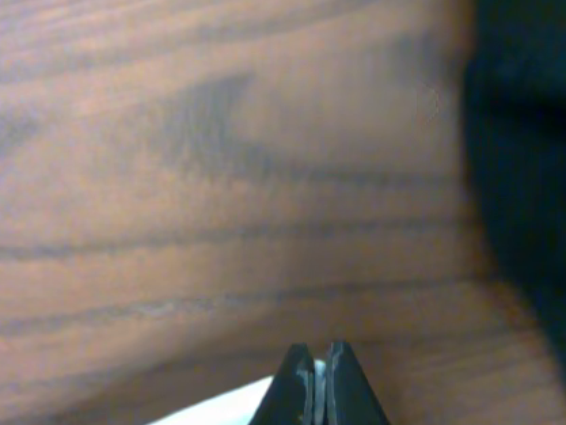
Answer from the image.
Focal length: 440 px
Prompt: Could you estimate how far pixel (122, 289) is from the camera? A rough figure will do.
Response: 143 millimetres

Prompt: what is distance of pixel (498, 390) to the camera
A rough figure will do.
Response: 118 millimetres

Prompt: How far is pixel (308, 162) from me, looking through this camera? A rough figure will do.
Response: 141 millimetres

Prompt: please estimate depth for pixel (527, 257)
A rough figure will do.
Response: 112 millimetres

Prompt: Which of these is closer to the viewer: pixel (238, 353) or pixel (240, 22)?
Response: Pixel (238, 353)

